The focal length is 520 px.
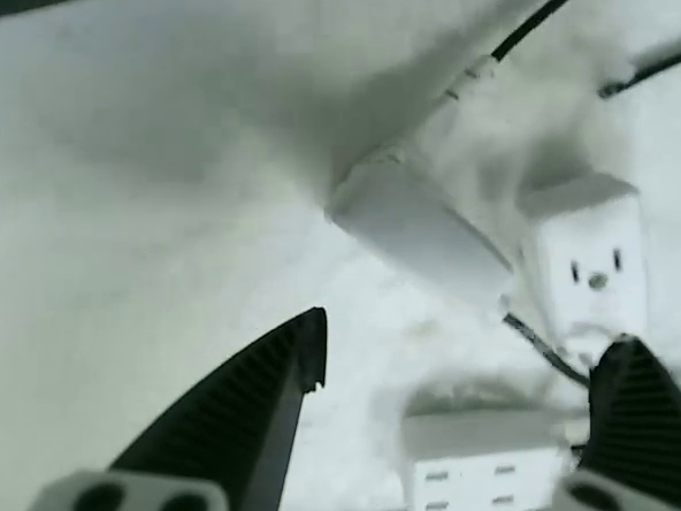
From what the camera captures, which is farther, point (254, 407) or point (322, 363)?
point (322, 363)

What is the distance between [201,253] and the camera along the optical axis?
0.157 m

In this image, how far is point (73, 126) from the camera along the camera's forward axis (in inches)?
5.63

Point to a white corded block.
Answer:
(414, 227)

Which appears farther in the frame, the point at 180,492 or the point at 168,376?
the point at 168,376

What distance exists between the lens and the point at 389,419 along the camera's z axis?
0.185 meters

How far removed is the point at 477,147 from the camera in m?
0.160

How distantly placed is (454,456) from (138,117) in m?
0.139

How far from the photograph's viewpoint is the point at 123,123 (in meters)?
0.144

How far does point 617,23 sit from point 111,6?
0.474 feet

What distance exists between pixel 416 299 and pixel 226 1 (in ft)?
0.342

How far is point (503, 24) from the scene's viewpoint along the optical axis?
0.152 metres

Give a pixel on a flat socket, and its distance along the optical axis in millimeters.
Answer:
[476, 467], 169 millimeters

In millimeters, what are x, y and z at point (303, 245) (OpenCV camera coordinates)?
(-12, -3, 161)

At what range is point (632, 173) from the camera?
16.9 centimetres

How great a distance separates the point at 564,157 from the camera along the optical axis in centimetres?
16.5

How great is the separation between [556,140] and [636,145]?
27 mm

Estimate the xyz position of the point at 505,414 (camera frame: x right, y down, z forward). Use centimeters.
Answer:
(5.7, 5.5, 18.0)

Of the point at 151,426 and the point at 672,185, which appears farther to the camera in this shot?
the point at 672,185
